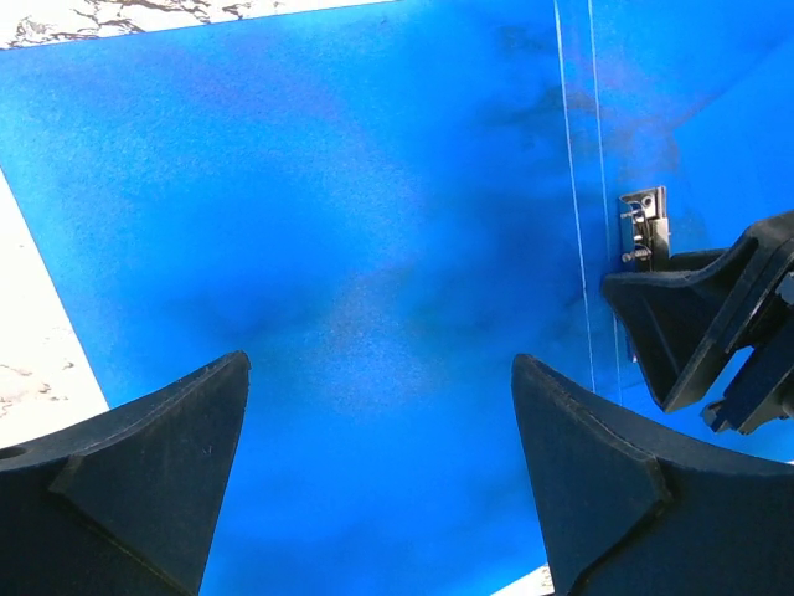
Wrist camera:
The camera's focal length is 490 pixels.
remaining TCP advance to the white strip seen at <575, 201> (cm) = 12.3
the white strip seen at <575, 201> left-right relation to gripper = right
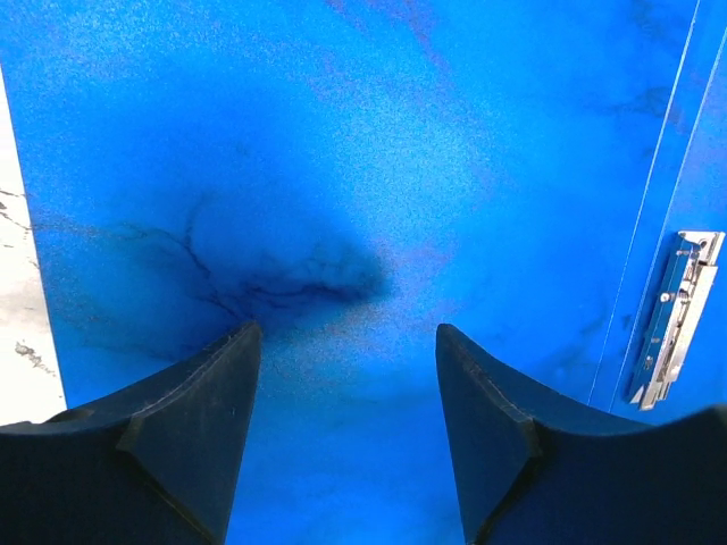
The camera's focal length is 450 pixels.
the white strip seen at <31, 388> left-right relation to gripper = left
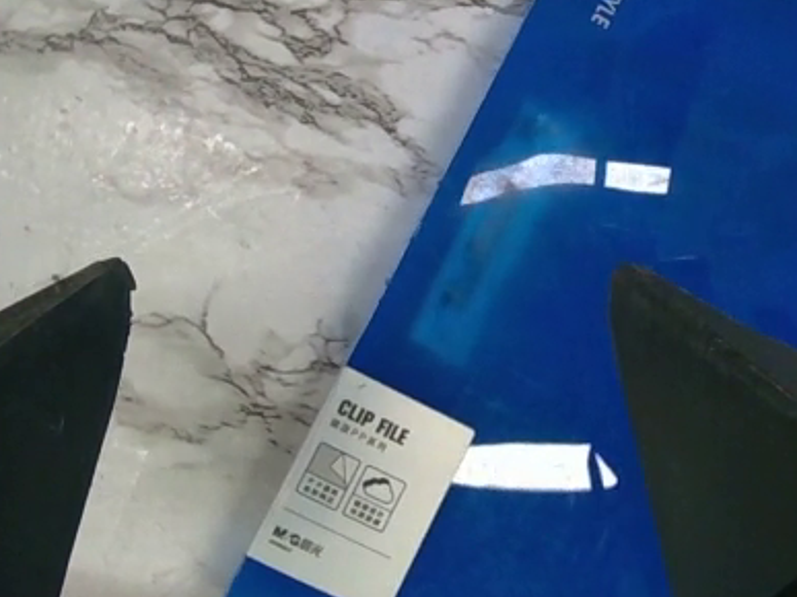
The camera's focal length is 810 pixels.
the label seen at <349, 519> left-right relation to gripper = left
